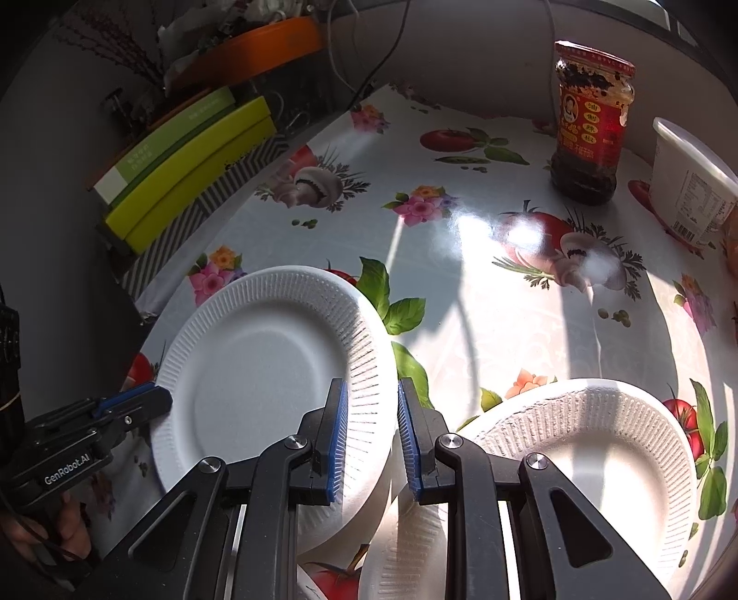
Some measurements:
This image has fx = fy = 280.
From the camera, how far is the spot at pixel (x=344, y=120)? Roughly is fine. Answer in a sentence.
The camera sees the spot at pixel (x=344, y=120) at a depth of 11 in.
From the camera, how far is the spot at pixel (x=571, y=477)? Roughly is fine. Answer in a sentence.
The camera sees the spot at pixel (x=571, y=477) at a depth of 3 in.
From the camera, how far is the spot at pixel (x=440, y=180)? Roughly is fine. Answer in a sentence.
The camera sees the spot at pixel (x=440, y=180) at a depth of 9 in.
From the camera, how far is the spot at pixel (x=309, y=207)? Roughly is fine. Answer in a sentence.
The camera sees the spot at pixel (x=309, y=207) at a depth of 10 in.
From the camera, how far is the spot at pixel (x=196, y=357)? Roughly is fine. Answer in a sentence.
The camera sees the spot at pixel (x=196, y=357) at a depth of 7 in.
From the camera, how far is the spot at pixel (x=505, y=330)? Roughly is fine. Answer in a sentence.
The camera sees the spot at pixel (x=505, y=330) at a depth of 6 in.
